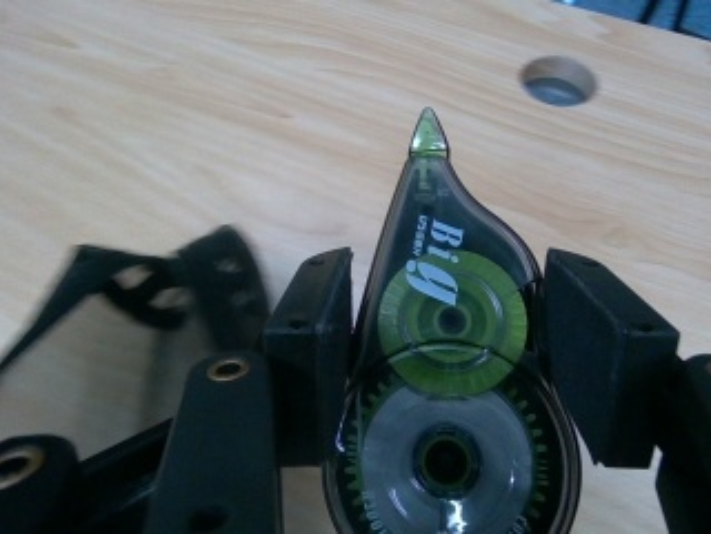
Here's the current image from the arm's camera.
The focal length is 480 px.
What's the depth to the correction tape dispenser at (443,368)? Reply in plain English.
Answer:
It's 81 mm away.
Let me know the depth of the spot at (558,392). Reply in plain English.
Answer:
87 mm, roughly.
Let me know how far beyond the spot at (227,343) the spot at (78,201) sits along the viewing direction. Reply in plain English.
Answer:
My estimate is 126 mm.
